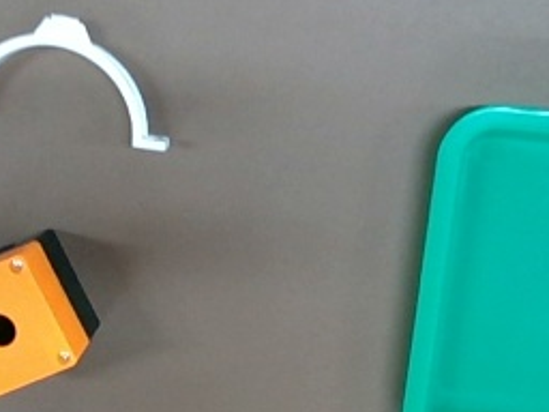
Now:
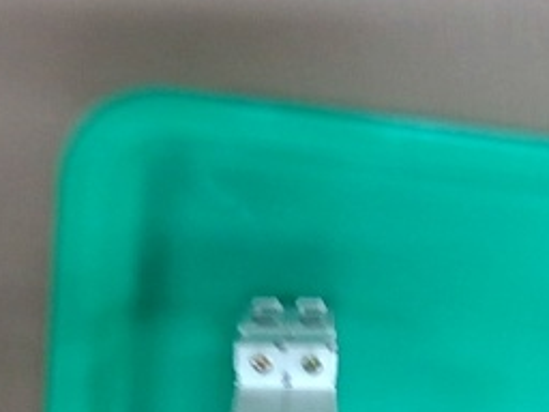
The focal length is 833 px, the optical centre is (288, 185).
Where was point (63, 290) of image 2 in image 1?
[429, 222]
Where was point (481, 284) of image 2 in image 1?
out of view
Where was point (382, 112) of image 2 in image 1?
out of view
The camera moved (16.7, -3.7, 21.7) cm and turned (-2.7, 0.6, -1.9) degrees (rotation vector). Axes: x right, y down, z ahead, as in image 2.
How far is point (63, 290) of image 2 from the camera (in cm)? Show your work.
Same point in image 1: (429, 222)
Lens distortion: small
Without the rotation = (429, 222) rotated by (2.7, -0.6, 1.9) degrees = (419, 187)
Parallax in x = 419 - 63 = 356 px
Pixels from centre = 419 - 288 = 131 px
Depth = (focal length * move right - pixels from centre * move ahead) / parallax = (833 * 16.7 - 131 * 21.7) / 356 = (13911.1 - 2842.7) / 356 = 11068.4 / 356 = 31.1 cm
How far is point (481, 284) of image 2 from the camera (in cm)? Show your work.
Same point in image 1: out of view, so can't triangulate
Estimated depth ~ 33.0 cm
